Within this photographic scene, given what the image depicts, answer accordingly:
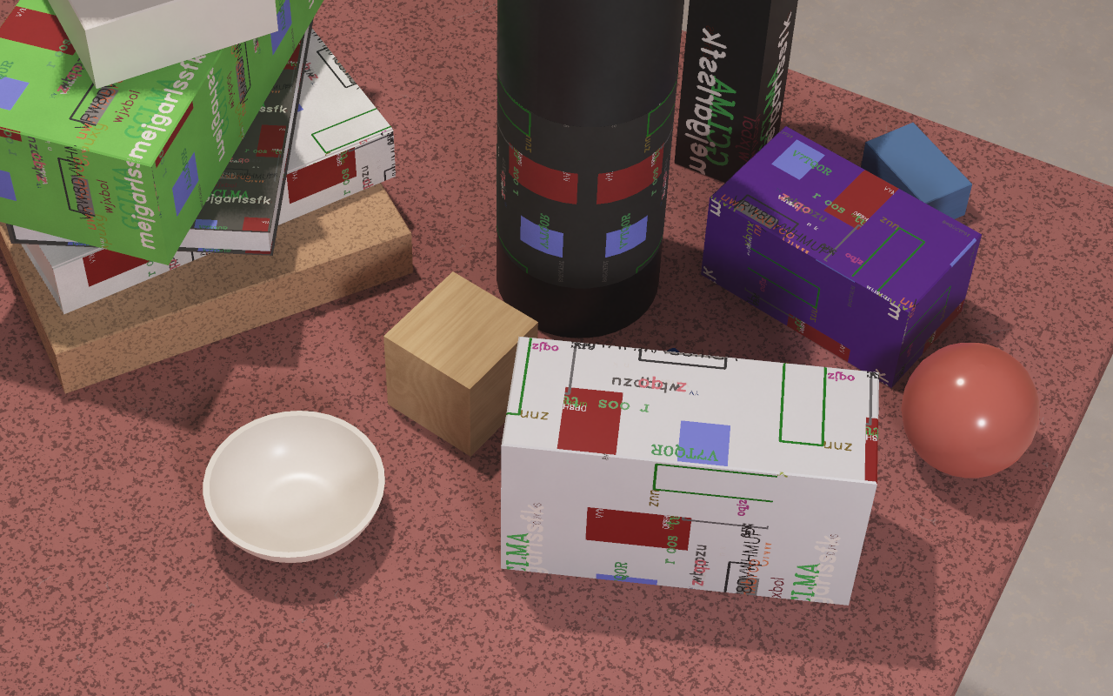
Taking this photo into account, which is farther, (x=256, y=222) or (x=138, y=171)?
(x=256, y=222)

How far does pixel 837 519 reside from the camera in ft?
3.165

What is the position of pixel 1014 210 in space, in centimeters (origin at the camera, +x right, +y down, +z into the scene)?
(25.6, -7.7, 118.7)

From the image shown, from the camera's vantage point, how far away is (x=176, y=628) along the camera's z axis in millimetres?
1001

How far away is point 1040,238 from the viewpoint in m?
1.174

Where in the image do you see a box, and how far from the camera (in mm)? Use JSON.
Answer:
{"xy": [838, 254], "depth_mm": 1079}

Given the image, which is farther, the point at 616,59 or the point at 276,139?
the point at 276,139

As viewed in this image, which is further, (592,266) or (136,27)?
(592,266)

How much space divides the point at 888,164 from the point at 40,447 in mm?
479

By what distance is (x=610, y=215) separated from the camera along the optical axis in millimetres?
1051

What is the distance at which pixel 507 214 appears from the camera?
1.079 metres

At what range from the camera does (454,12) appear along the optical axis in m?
1.282

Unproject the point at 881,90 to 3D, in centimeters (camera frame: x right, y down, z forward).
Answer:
(35.7, -28.3, 233.6)

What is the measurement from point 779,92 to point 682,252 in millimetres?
105

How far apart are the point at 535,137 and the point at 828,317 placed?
19.3cm

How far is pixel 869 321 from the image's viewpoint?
108.1 cm

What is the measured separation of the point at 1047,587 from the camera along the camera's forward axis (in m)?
1.924

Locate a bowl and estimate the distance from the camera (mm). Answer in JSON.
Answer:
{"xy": [294, 485], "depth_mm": 1050}

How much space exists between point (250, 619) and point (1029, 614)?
107.1cm
